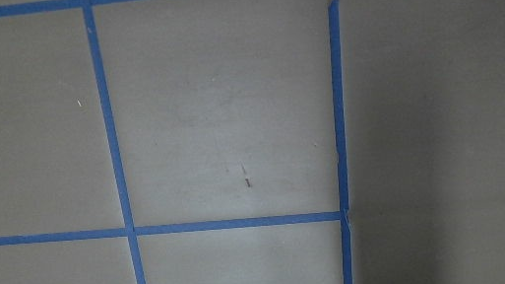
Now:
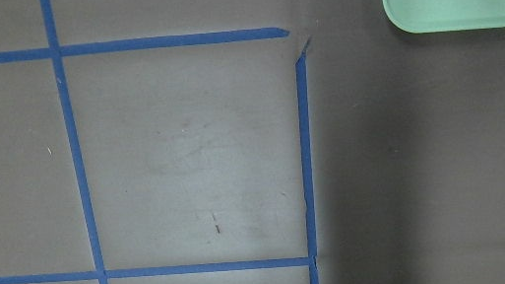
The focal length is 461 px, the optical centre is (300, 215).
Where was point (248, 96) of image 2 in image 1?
[279, 42]
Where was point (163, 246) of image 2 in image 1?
[193, 201]
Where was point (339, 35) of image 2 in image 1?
out of view
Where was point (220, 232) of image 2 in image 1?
[250, 185]
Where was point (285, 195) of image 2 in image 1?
[317, 146]
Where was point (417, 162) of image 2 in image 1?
[452, 109]
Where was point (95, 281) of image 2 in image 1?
[125, 238]
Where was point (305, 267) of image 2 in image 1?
[337, 222]
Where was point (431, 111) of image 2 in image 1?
[467, 56]
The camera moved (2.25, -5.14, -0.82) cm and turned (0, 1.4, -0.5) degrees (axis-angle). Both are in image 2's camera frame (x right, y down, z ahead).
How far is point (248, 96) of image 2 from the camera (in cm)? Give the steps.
Match in image 1: (279, 42)
Lens distortion: small
Without the rotation = (279, 42) rotated by (0, -1.4, 0.5) degrees = (269, 42)
Disparity in y = 42 - 96 = -54 px
Pixels from centre = 42 - 215 = -173 px
Depth = (focal length * move down - pixels from centre * move ahead) / disparity = (461 * (-5.14) - (-173) * (-0.82)) / (-54) = (-2369.54 - 141.86) / (-54) = -2511.4 / (-54) = 46.5 cm
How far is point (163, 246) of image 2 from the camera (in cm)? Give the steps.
Match in image 1: (193, 201)
Lens distortion: small
Without the rotation = (193, 201) rotated by (0, -1.4, 0.5) degrees = (181, 200)
Disparity in y = 200 - 246 = -46 px
Pixels from centre = 200 - 215 = -15 px
Depth = (focal length * move down - pixels from centre * move ahead) / disparity = (461 * (-5.14) - (-15) * (-0.82)) / (-46) = (-2369.54 - 12.3) / (-46) = -2381.84 / (-46) = 51.8 cm
